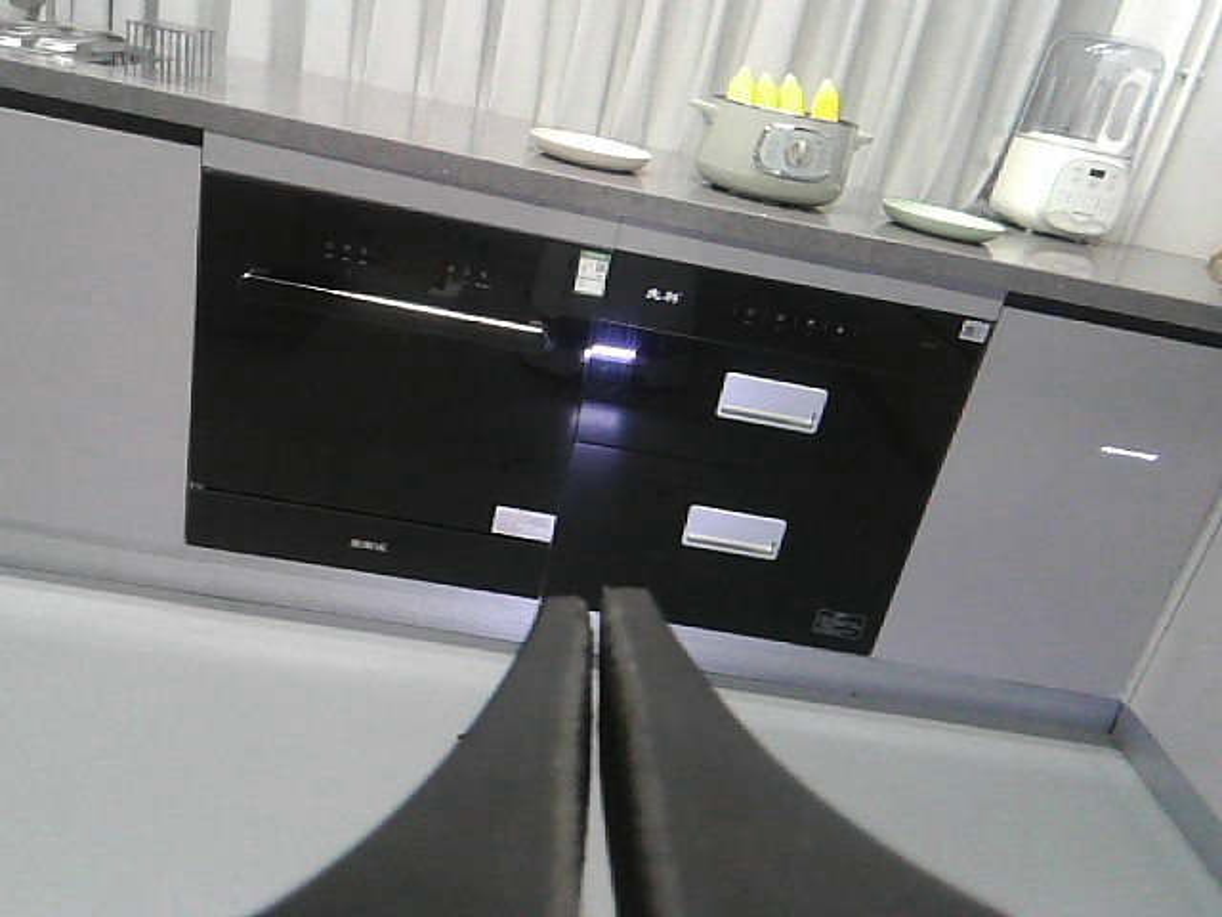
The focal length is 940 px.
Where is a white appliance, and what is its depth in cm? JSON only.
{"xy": [1075, 136], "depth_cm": 180.7}
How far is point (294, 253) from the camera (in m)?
1.364
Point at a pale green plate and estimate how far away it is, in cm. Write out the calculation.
Pixel: (946, 222)
Edge pixels: (885, 209), (1000, 235)
Size in pixels = √((1000 - 885)² + (235 - 209)²) = 118 px
Physical size ≈ 18.0 cm
Depth = focal length × physical size / size in pixels = 940 × 18.0 / 118 = 143.4 cm
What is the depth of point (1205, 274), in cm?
178.5
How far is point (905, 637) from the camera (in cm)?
165.2
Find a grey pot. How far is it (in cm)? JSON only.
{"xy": [774, 157], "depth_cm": 141.1}
